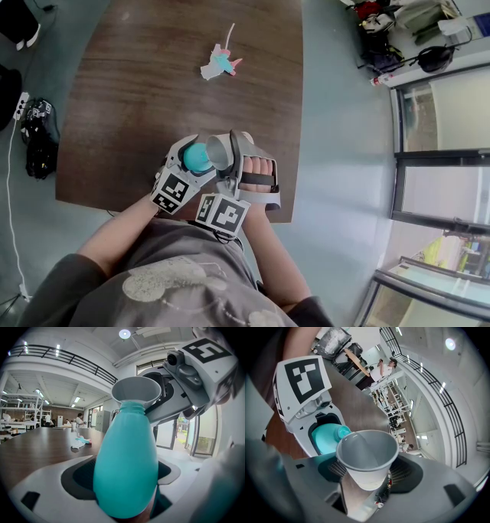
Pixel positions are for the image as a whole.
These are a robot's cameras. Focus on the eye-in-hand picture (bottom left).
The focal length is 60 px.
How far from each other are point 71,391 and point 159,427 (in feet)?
16.684

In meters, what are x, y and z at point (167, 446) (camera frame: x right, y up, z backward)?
(1.777, -0.828, -1.916)

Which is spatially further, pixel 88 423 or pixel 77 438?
pixel 88 423

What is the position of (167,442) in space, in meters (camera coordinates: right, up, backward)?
(1.771, -0.702, -1.931)

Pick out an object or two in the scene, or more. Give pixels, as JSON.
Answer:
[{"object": "container", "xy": [127, 442]}]

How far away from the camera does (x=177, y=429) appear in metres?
1.735

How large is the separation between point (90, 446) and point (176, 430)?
8.666 ft

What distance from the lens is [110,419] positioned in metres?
3.378

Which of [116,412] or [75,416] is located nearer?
[116,412]

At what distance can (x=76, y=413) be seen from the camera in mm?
5209

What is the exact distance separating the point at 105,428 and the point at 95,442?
9.985 feet

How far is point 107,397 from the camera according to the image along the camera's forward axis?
11.801 ft

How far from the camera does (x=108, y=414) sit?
11.044 feet

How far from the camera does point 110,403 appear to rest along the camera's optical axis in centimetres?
351.5

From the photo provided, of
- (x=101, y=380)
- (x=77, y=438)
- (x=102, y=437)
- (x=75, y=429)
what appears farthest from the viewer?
(x=101, y=380)

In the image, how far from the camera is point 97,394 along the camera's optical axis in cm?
332.7

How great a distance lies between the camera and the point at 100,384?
2.270 m

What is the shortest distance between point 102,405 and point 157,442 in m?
4.361
